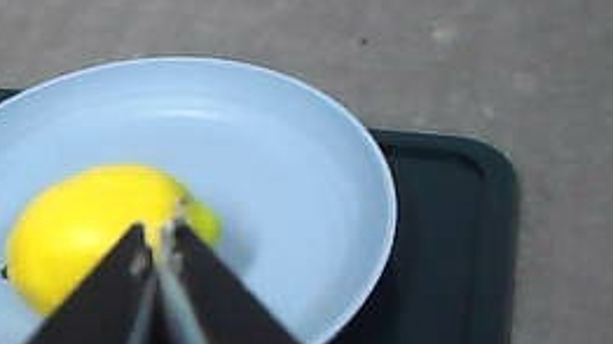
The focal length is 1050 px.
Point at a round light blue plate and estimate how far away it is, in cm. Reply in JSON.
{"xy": [295, 181], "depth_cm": 43.7}
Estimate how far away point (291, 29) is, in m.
0.55
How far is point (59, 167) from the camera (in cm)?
46.3
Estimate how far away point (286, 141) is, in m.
0.45
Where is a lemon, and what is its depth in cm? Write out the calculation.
Location: (69, 228)
Edges: (9, 264), (186, 192)
Size in the image = √((186 - 9)² + (264 - 192)²) = 191 px
Physical size ≈ 6.9 cm
Distance from the camera = focal length · physical size / size in the image = 1050 · 6.9 / 191 = 37.9 cm
